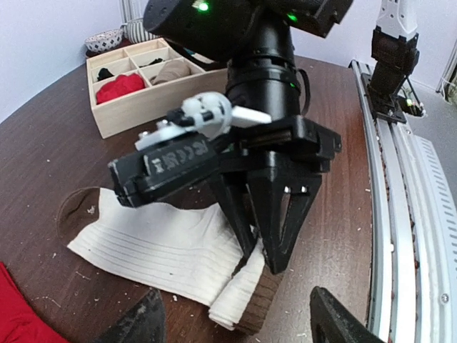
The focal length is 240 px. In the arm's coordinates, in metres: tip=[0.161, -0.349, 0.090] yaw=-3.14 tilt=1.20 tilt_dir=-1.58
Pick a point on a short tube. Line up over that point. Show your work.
Short tube: at (241, 299)
Where the gripper would land: (236, 322)
Error right in the picture ≈ 0.003 m
Error up in the picture ≈ 0.016 m
Picture right, in the arm's axes = (cos(yaw), sin(yaw)) = (cos(-3.14), sin(-3.14)) = (-1.000, -0.002)
Picture up, in the arm's axes = (-sin(yaw), cos(yaw)) = (0.002, -1.000)
Move = error right × picture right + error up × picture up = 0.003 × (-1.000, -0.002) + 0.016 × (0.002, -1.000) = (-0.003, -0.016) m
Target = tip + move = (0.161, -0.349) + (-0.003, -0.016) = (0.158, -0.365) m
Length of the move = √((-0.003)² + (-0.016)²) = 0.016 m
Lined up before the move (within 0.02 m)? 0.016 < 0.02, so yes
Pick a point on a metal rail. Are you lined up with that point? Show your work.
Metal rail: at (400, 200)
Where the gripper would land: (236, 322)
Error right in the picture ≈ 0.190 m
Error up in the picture ≈ 0.119 m
Picture right, in the arm's axes = (cos(yaw), sin(yaw)) = (cos(-3.14), sin(-3.14)) = (-1.000, -0.002)
Picture up, in the arm's axes = (-sin(yaw), cos(yaw)) = (0.002, -1.000)
Move = error right × picture right + error up × picture up = 0.190 × (-1.000, -0.002) + 0.119 × (0.002, -1.000) = (-0.190, -0.119) m
Target = tip + move = (0.161, -0.349) + (-0.190, -0.119) = (-0.029, -0.468) m
Length of the move = √((-0.190)² + (-0.119)²) = 0.224 m
Lined up (within 0.02 m)? 0.224 ≥ 0.02, so no
